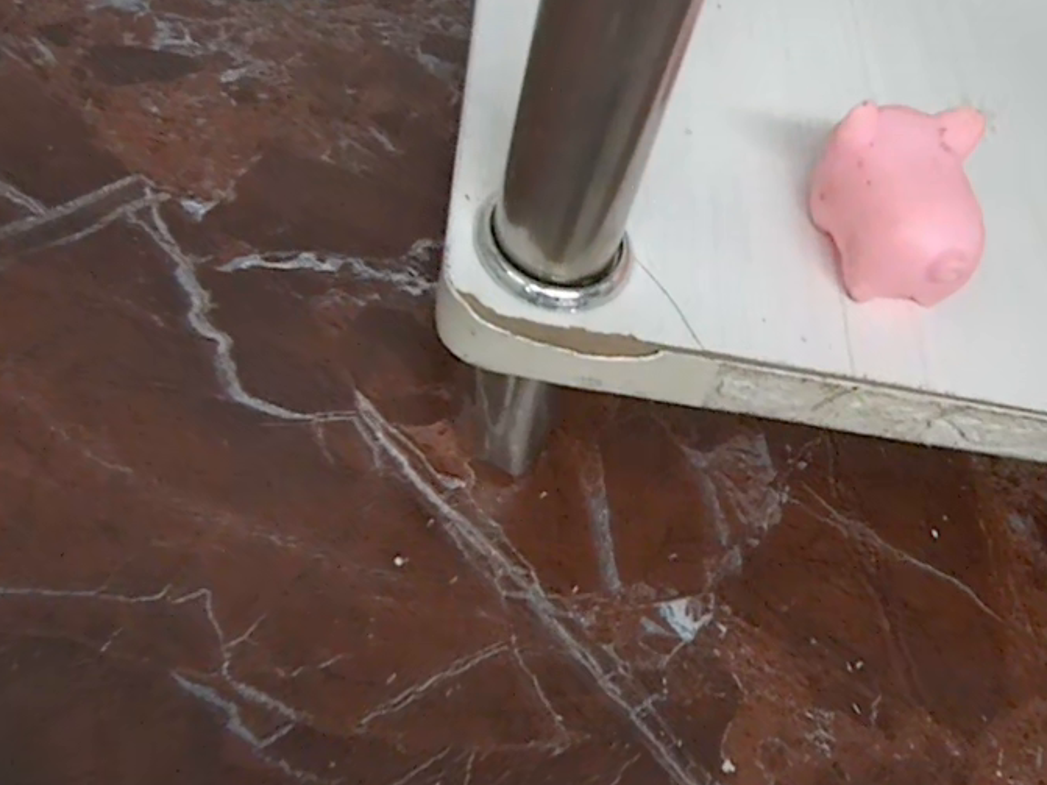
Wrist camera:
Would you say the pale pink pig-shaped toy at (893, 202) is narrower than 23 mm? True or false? false
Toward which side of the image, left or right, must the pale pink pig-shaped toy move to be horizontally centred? left
